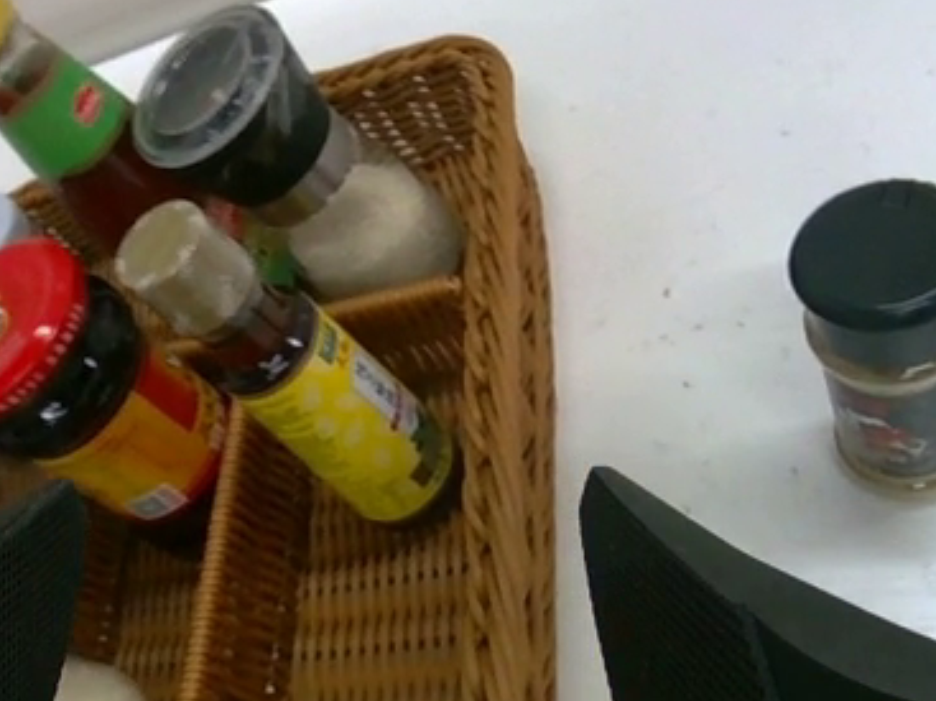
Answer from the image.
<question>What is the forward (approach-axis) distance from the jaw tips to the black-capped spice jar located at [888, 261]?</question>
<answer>8.1 centimeters</answer>
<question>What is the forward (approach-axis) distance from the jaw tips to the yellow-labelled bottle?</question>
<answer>10.3 centimeters</answer>
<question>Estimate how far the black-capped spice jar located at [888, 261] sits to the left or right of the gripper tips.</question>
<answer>12.4 centimeters to the right</answer>
